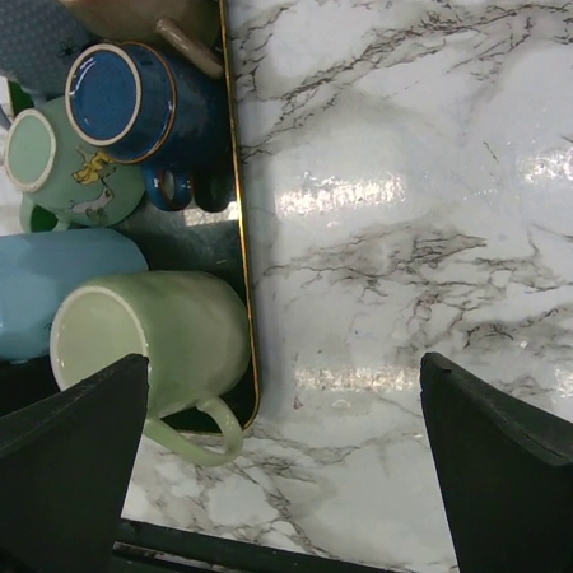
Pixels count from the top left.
If the hand keeps moving straight where it points, how far until the fingertips are level with the dark gold-rimmed tray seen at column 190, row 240? Roughly is fine.
about 17 cm
What distance along the pointing axis separates the jaws from the grey-blue mug seen at column 14, row 35? Roughly is fine.
about 22 cm
How far is the dark gold-rimmed tray laterally from where the fingertips are? Roughly is fine.
left 7 cm
what's the side-to-side gap from the fingers to the grey-blue mug seen at column 14, row 35
Roughly is fine.
left 16 cm
